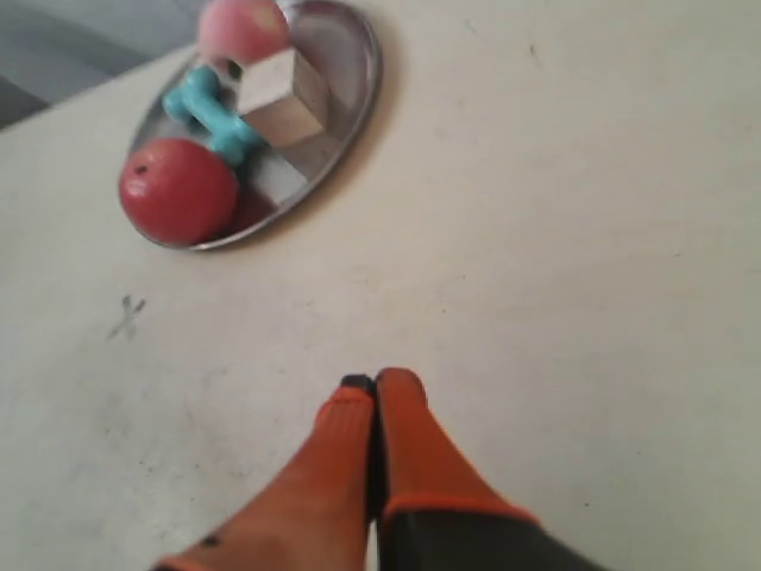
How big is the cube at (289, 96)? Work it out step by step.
True size ~ 7.2 cm
Opposite edges: (243, 118), (323, 81)
Apparent size = sqrt((323 - 243)**2 + (118 - 81)**2) = 88 px
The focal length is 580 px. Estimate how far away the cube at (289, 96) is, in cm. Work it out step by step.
Depth = focal length * true size / apparent size = 580 * 7.2 / 88 = 47.5 cm
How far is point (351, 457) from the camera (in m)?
0.08
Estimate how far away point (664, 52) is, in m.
0.35
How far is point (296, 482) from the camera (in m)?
0.08
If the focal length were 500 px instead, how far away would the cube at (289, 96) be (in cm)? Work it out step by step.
Depth = focal length * true size / apparent size = 500 * 7.2 / 88 = 40.9 cm
